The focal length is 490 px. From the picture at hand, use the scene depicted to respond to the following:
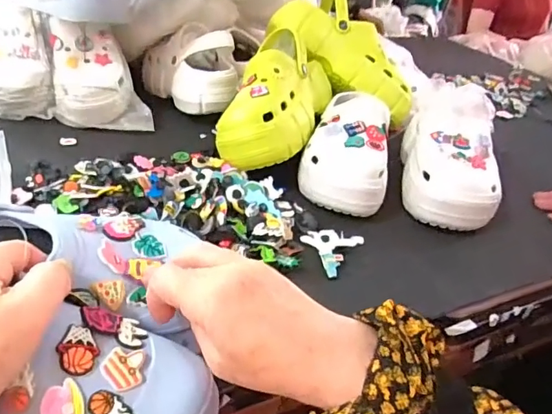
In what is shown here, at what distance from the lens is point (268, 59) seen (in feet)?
2.134

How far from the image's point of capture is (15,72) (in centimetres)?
67.1

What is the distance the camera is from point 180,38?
0.800 m

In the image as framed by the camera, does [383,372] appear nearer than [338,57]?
Yes

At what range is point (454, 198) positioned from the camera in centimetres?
59.5

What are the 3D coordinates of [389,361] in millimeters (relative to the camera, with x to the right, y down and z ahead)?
(59, 81, 262)

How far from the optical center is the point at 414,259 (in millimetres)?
604

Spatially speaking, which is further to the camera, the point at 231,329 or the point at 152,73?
the point at 152,73

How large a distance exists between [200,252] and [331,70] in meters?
0.528

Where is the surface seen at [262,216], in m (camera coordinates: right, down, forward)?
(-0.016, 0.011, 0.548)

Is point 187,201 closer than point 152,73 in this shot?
Yes

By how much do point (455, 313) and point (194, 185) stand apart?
0.313 metres

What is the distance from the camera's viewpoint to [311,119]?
0.677m

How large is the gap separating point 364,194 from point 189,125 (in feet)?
1.091

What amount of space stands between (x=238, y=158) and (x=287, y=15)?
0.287 metres

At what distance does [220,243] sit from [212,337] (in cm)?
24.5

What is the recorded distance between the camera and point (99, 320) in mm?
293

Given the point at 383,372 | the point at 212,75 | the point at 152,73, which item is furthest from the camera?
the point at 152,73

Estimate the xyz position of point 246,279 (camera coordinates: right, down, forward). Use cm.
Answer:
(-1.7, 4.2, 28.5)

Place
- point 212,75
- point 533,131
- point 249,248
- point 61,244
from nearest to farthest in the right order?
point 61,244, point 249,248, point 212,75, point 533,131

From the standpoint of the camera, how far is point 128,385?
0.910 ft

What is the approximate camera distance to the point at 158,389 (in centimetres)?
28.4

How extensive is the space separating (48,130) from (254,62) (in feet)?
1.023
